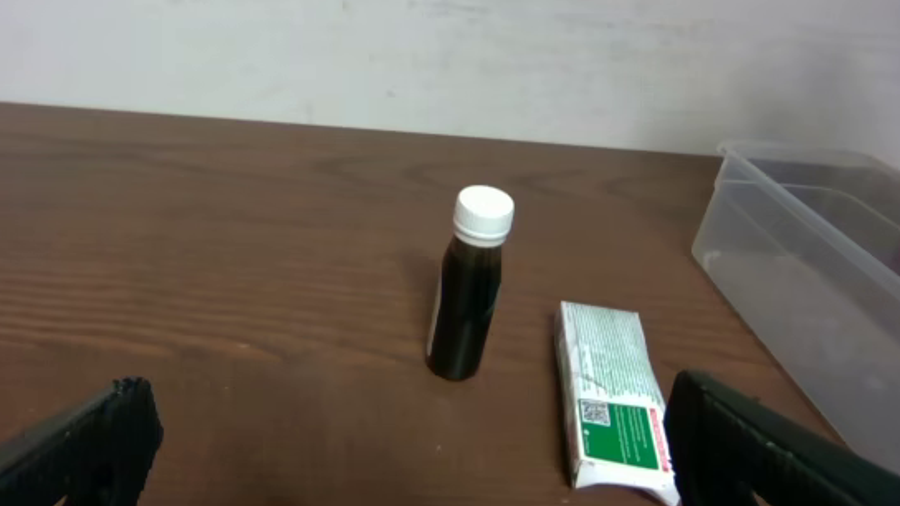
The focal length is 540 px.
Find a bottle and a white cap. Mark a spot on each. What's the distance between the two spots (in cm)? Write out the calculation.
Bottle: at (470, 275), depth ≈ 28.1 cm
White cap: at (485, 202), depth ≈ 27.2 cm
Difference across the image ≈ 3.8 cm
Depth difference = 28.1 - 27.2 = 0.9 cm
Distance = sqrt(difference across the image^2 + depth difference^2) = sqrt(3.8^2 + 0.9^2) = 3.9 cm
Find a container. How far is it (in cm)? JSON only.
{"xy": [809, 245], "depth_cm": 32.8}
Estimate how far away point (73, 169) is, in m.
0.479
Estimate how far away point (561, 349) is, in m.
0.316
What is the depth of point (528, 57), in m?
0.573
